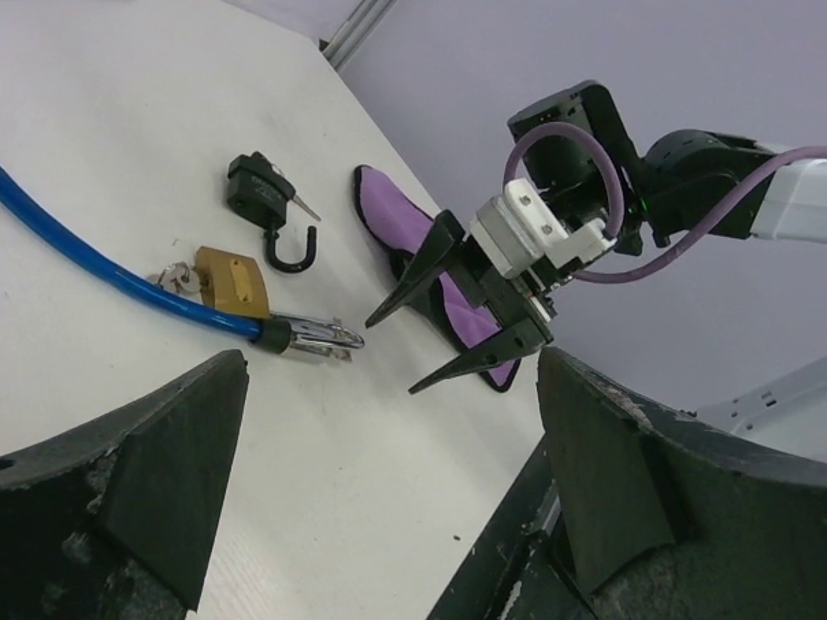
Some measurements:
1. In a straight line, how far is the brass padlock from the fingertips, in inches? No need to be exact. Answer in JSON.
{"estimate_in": 10}
